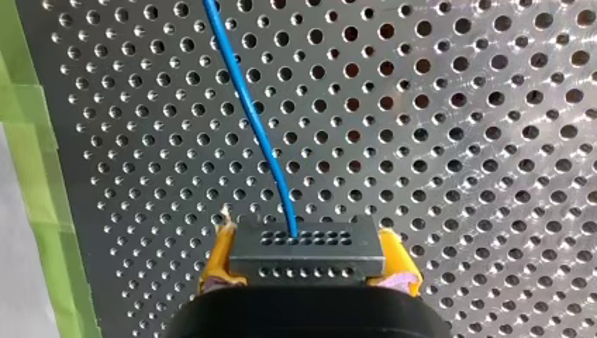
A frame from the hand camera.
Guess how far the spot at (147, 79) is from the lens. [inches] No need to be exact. 11 inches
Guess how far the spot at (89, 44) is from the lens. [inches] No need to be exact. 11 inches
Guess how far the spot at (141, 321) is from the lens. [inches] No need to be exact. 14 inches
